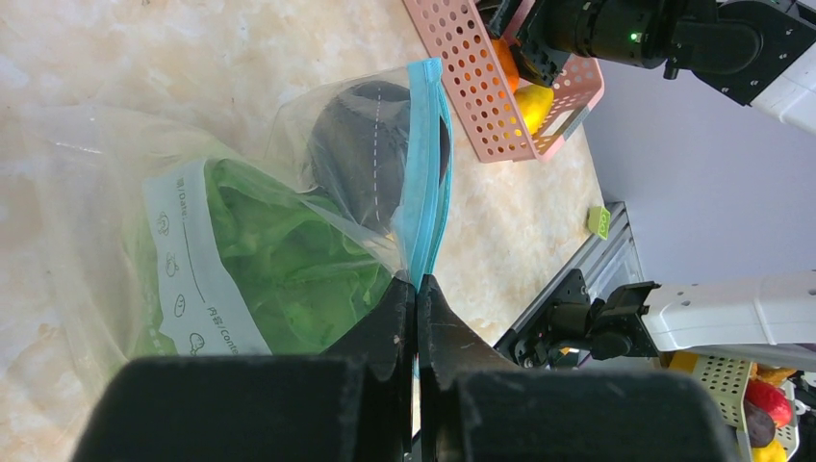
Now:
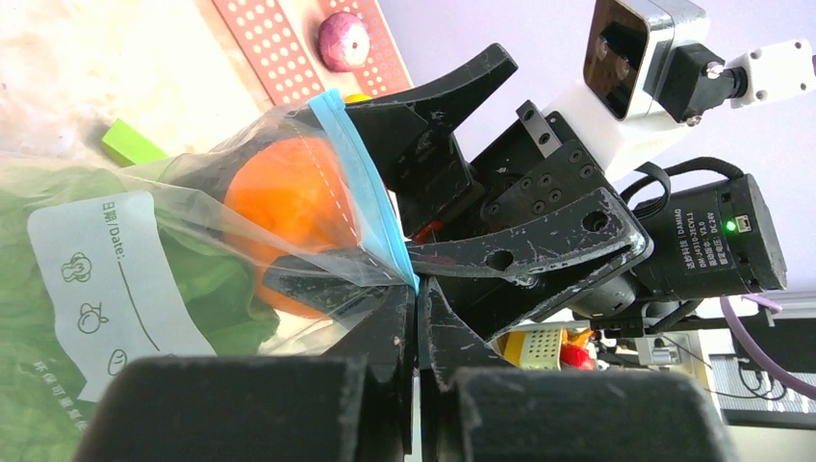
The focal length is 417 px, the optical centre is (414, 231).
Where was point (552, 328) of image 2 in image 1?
[735, 358]
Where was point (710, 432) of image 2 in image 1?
on the gripper
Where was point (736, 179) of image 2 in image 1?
moved
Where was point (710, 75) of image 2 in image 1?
moved
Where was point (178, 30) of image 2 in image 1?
[367, 29]
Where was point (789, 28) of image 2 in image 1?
out of view
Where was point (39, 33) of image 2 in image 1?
[260, 48]
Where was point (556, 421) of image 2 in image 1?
on the gripper
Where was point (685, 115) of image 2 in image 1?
moved
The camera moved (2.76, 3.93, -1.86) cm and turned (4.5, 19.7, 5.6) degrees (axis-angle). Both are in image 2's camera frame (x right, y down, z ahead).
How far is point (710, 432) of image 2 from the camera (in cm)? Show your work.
In image 1: it moves with the camera, so can't triangulate
Estimated depth ≈ 3.1 cm
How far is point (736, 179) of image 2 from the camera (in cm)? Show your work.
In image 1: it moved, so can't triangulate
Estimated depth ≈ 19.1 cm
